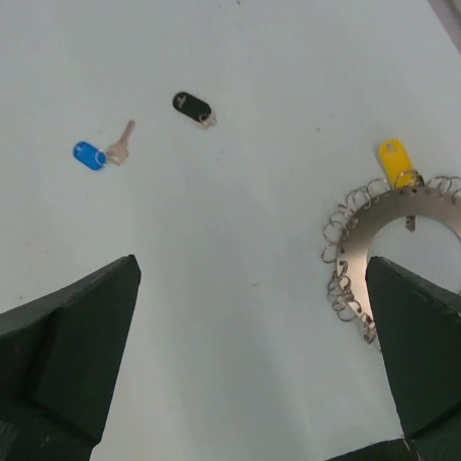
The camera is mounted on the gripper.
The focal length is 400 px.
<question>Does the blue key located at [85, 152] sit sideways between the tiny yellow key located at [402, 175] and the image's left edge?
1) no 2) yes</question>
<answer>2</answer>
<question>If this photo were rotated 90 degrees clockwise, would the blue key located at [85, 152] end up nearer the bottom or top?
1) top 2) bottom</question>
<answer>1</answer>
